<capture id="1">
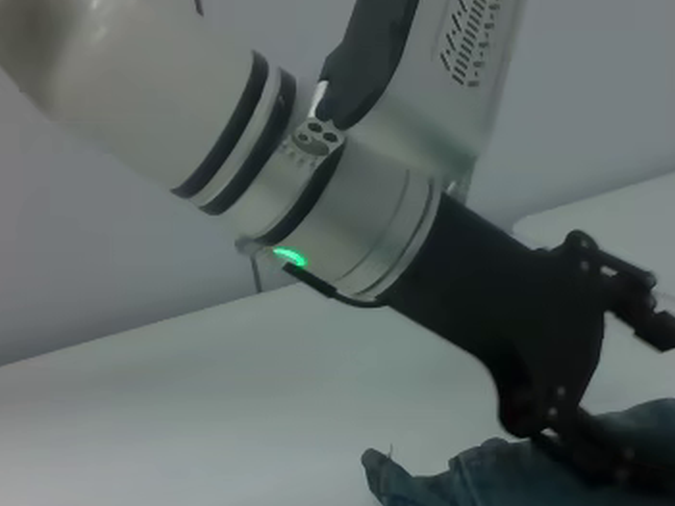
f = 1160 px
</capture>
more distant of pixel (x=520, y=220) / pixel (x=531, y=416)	pixel (x=520, y=220)
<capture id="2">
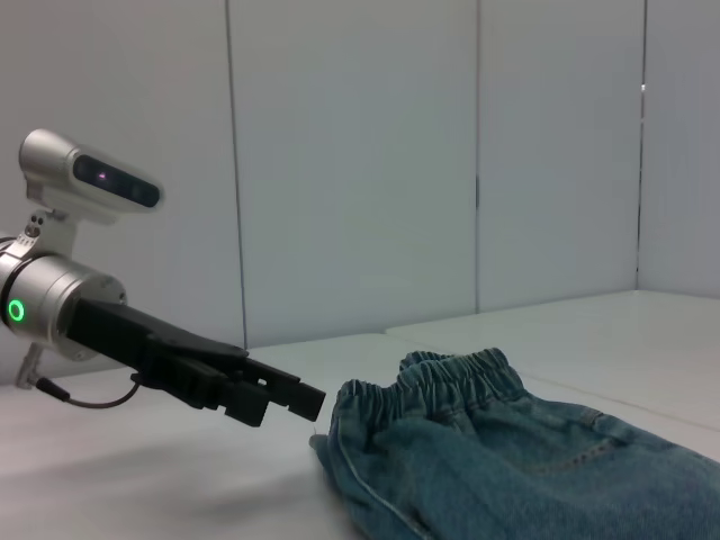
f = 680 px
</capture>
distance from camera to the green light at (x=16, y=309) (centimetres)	45.6
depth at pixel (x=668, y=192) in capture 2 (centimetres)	118.6
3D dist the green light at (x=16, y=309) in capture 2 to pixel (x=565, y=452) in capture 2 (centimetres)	38.5
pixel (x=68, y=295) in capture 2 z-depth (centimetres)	45.2
